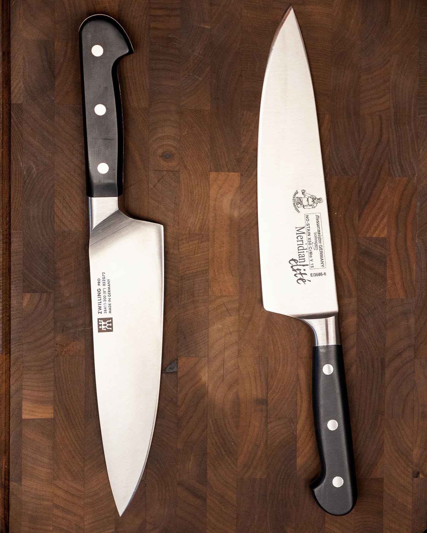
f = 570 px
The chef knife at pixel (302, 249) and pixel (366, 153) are 0.082m apart.
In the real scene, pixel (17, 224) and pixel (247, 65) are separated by 0.191m, point to point.
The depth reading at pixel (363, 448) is 0.396m.
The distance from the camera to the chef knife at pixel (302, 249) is 0.379m.
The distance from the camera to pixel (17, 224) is 0.388m.
